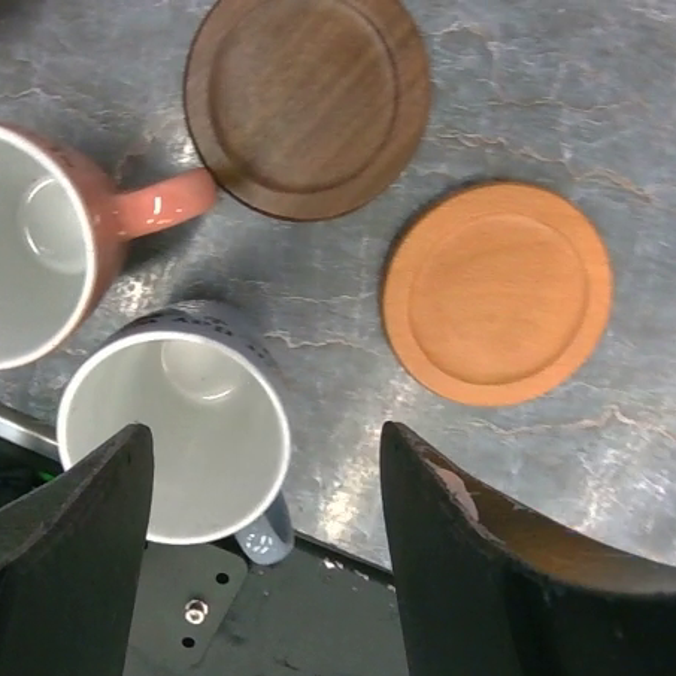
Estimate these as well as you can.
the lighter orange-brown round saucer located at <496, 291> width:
89 mm
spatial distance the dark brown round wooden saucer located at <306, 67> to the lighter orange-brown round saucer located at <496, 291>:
111 mm
